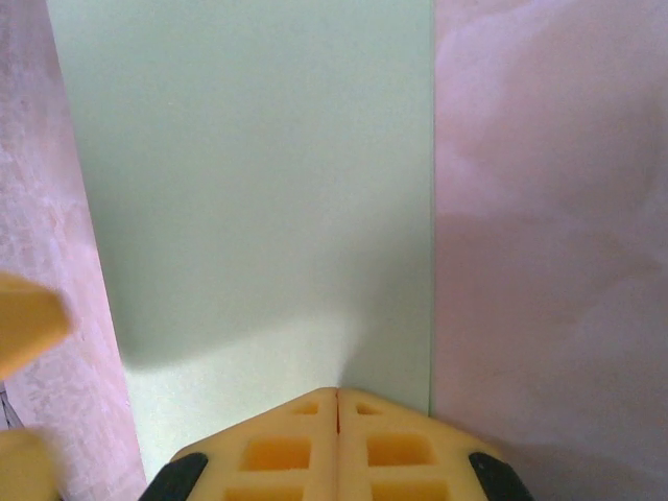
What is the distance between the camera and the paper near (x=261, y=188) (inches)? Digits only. 4
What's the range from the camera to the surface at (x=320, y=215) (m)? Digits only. 0.08
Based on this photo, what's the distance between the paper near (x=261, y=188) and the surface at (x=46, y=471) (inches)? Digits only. 3
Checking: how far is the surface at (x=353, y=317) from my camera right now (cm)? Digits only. 8
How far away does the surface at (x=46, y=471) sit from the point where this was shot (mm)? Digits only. 78
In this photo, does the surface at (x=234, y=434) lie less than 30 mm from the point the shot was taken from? No.
